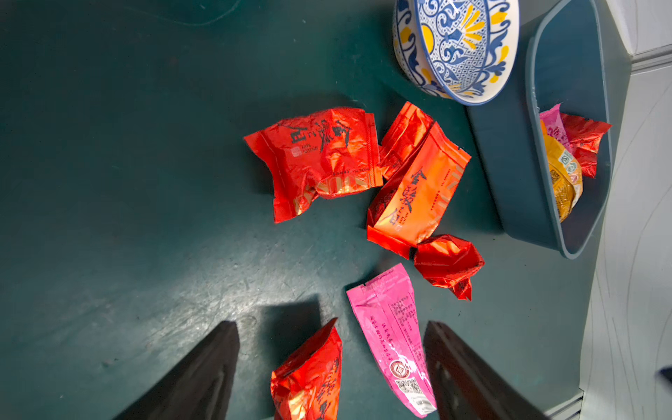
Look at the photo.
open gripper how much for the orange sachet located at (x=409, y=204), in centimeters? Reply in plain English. About 5.4 cm across.
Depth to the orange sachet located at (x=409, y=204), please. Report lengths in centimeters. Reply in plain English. It's roughly 18.6 cm from the lens.
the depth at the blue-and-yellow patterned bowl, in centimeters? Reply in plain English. Its depth is about 20.9 cm.
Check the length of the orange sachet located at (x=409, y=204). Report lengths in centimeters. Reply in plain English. I make the orange sachet located at (x=409, y=204) about 9.9 cm.
